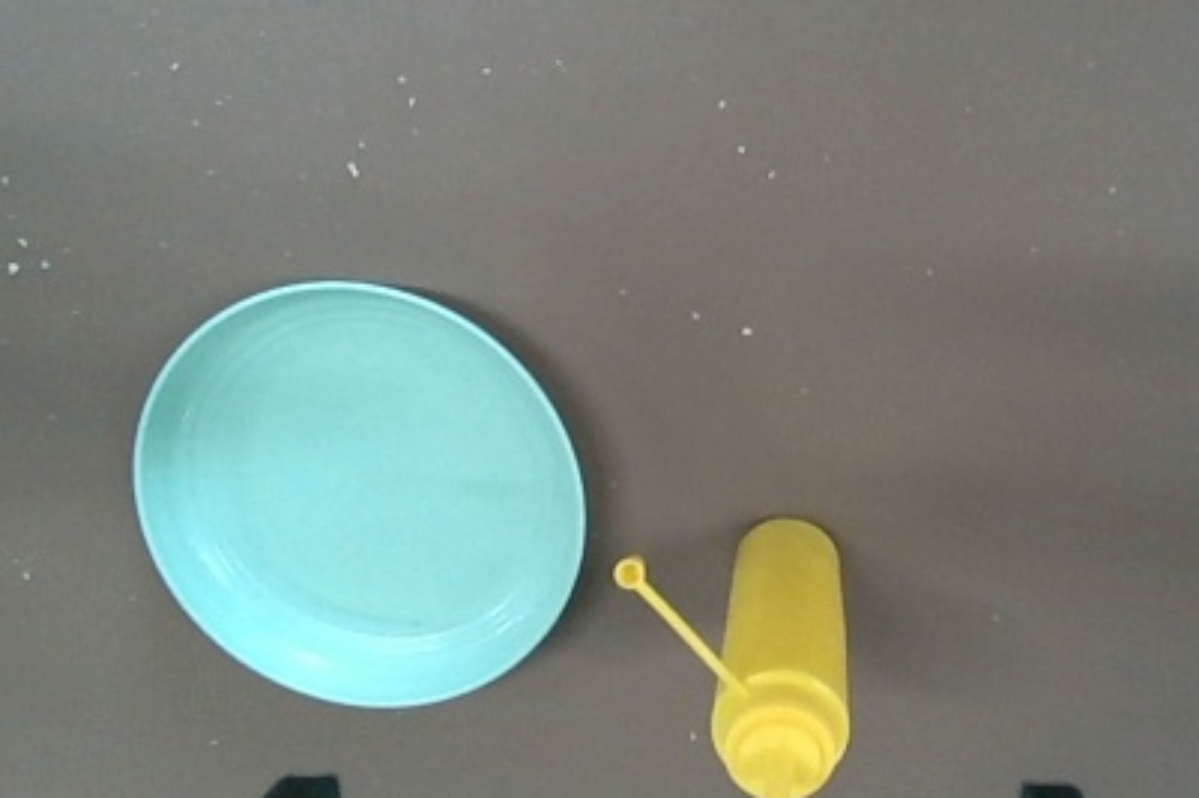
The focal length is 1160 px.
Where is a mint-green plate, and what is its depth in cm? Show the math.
Position in the image: (360, 485)
Opposite edges: (196, 332), (522, 657)
Span in pixels = √((522 - 196)² + (657 - 332)²) = 460 px
Physical span ≈ 19.8 cm
Depth = focal length × physical span / span in pixels = 1160 × 19.8 / 460 = 49.9 cm
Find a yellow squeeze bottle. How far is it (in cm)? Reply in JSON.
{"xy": [778, 724], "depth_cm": 39.3}
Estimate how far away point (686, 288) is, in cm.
49.5
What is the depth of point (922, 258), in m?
0.488
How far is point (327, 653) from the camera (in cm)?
53.6
